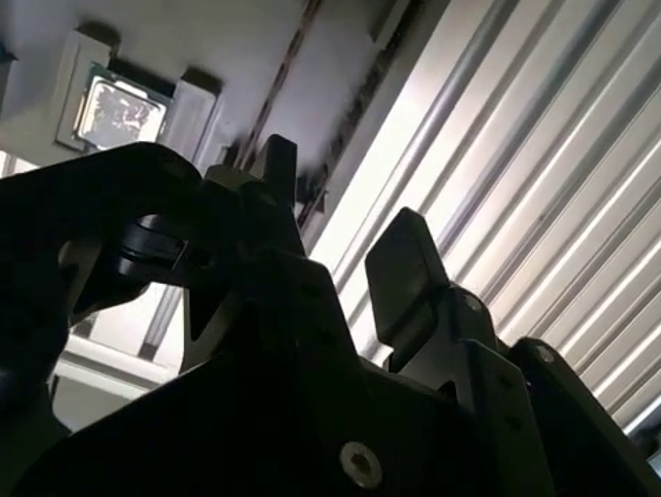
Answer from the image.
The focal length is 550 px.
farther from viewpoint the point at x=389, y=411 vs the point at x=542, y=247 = the point at x=542, y=247
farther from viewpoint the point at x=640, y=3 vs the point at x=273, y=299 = the point at x=640, y=3
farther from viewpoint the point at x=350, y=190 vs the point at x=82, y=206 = the point at x=350, y=190
